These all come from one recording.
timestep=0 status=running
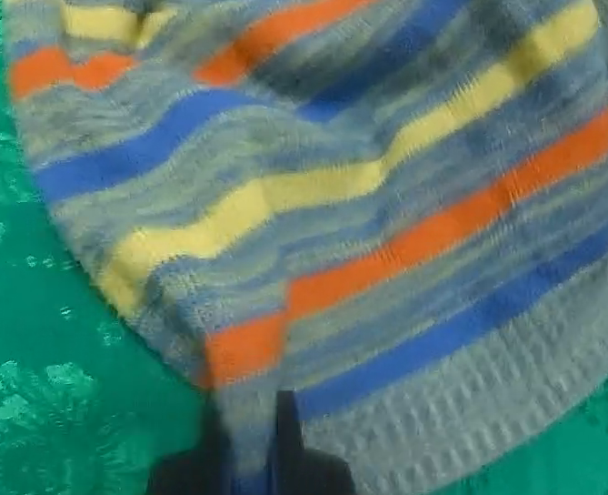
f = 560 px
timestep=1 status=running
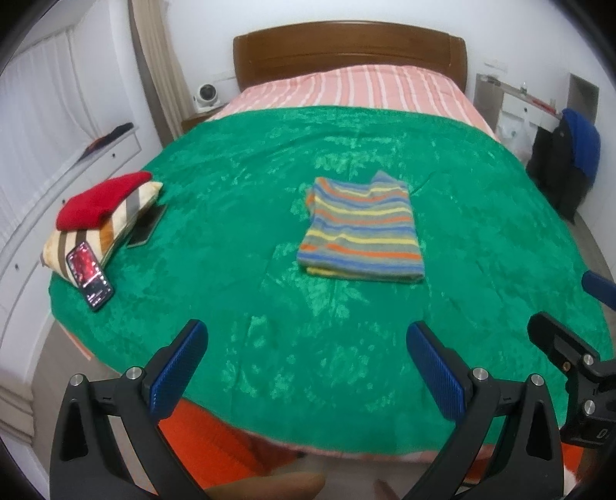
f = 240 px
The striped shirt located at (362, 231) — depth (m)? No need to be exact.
0.38 metres
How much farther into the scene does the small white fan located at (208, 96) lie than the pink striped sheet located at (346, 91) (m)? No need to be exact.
0.47 metres
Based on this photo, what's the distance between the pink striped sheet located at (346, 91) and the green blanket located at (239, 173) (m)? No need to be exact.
1.02 metres
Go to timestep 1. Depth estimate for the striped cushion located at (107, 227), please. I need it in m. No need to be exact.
0.44 metres
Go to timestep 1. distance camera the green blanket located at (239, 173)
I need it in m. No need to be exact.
0.59 metres
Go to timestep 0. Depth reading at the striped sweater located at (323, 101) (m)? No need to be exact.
0.14 metres
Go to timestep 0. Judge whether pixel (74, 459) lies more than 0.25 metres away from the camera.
no
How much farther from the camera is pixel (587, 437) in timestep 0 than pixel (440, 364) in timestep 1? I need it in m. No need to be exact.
0.06 metres
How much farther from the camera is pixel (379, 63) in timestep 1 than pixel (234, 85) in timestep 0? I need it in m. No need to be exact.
1.03 metres
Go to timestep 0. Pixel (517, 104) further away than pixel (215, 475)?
yes
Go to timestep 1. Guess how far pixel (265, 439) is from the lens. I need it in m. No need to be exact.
0.22 metres
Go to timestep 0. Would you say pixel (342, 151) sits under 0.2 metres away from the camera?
yes
